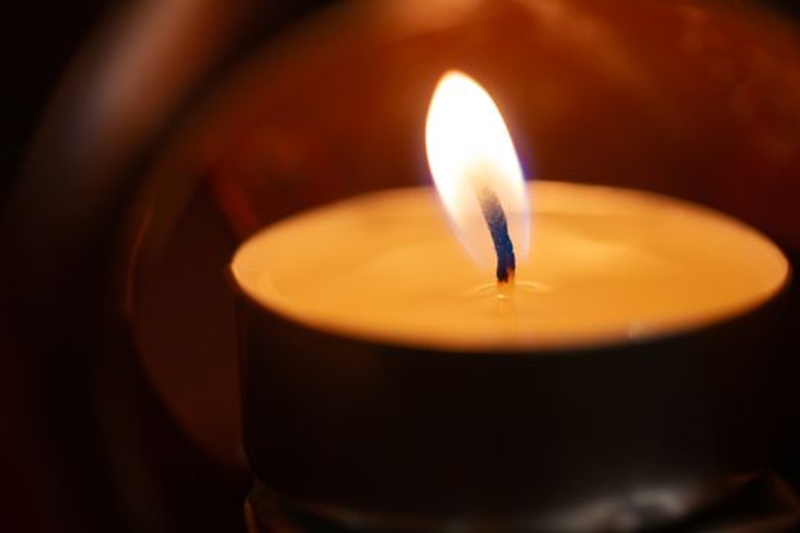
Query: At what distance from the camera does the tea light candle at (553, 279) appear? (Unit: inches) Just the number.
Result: 5.0
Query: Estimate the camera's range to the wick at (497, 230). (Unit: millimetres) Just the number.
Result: 122
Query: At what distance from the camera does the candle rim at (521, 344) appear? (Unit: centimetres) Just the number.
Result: 10.8
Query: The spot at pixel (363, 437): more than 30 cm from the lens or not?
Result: nope
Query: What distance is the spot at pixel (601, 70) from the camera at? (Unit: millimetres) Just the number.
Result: 166
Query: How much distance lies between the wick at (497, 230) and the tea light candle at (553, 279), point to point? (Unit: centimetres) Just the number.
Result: 0.9
